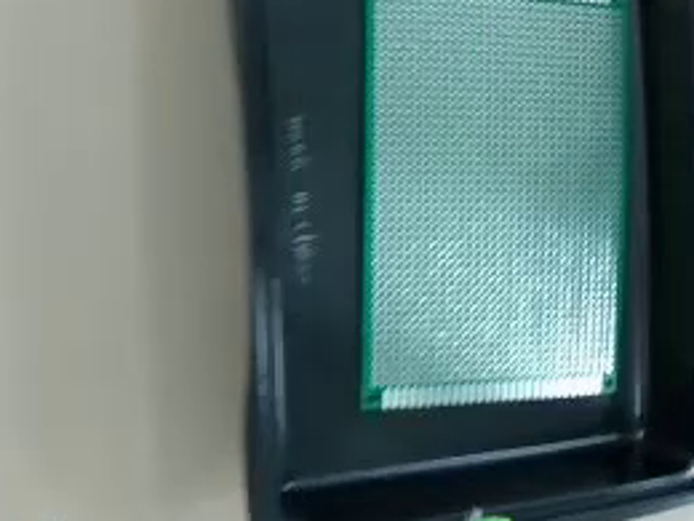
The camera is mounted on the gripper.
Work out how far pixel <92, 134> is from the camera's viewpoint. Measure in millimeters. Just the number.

237

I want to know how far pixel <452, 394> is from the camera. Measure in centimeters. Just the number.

26.9

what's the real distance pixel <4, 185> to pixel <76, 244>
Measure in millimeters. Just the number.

24

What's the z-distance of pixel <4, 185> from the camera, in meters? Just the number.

0.233

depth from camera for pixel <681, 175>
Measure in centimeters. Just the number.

26.3

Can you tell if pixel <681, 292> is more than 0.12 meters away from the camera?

Yes.

